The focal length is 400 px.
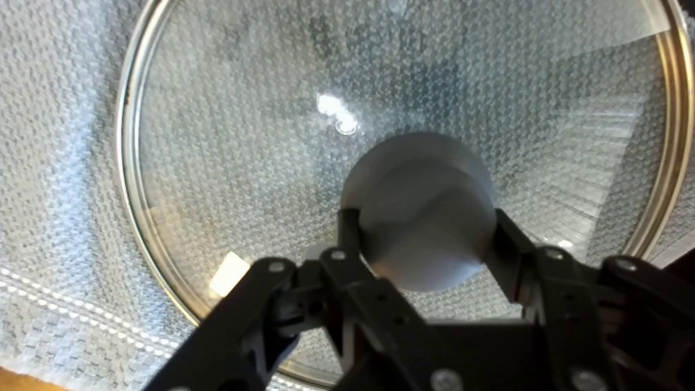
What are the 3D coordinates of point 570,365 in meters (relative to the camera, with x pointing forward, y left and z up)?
(0.074, -0.041, -0.031)

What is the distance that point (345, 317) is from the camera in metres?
0.104

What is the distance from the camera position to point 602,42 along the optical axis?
0.179 m

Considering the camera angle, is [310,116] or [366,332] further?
[310,116]

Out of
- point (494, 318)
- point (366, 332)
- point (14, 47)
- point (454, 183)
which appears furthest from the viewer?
point (494, 318)

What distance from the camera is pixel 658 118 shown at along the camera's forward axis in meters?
0.187

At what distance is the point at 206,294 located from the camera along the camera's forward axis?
8.67 inches

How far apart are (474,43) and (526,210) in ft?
0.293

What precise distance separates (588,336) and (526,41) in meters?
0.141

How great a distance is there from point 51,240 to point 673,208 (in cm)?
31.2

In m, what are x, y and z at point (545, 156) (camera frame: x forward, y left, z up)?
(0.198, -0.097, 0.020)

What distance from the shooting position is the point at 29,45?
174 millimetres

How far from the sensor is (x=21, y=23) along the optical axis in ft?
0.562

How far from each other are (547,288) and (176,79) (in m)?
0.171

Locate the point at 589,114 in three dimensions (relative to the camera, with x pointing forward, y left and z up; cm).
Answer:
(19.1, -11.4, 3.9)

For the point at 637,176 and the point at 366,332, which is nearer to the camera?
the point at 366,332

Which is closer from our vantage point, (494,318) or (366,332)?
(366,332)

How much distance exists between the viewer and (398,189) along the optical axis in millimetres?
142

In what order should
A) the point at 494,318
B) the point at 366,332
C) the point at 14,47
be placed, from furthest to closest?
the point at 494,318
the point at 14,47
the point at 366,332

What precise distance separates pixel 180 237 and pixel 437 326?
15.6 centimetres

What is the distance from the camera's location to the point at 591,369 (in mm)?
73

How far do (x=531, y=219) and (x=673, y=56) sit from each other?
0.305 feet

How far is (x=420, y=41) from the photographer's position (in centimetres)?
17.8
